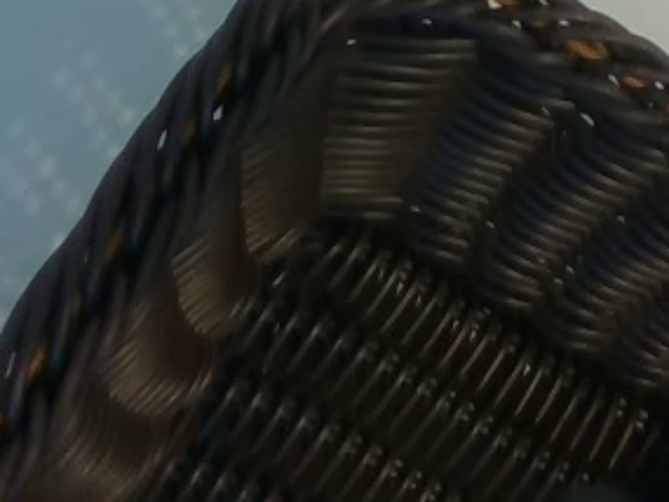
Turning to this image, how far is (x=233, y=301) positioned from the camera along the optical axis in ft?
0.917

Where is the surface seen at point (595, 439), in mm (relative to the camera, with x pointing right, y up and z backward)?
(64, -46, -301)

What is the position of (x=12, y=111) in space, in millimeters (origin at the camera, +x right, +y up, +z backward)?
(-74, 33, -287)

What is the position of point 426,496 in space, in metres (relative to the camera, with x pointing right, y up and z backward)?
(0.022, -0.057, -0.290)

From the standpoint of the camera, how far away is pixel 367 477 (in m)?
0.287

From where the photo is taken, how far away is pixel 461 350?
11.62 inches

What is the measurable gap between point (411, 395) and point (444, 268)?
0.031 m

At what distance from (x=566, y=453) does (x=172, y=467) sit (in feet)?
0.311

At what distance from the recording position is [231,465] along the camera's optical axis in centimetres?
28.0

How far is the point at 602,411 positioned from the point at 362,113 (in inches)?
4.16

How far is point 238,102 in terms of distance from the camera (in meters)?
0.201

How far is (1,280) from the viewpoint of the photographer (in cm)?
28.3

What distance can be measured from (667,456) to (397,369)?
2.89 inches

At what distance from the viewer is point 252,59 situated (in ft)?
0.659

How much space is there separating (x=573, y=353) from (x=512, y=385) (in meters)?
0.017

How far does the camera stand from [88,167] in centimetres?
28.9

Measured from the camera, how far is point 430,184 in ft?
0.917

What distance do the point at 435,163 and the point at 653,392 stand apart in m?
0.085
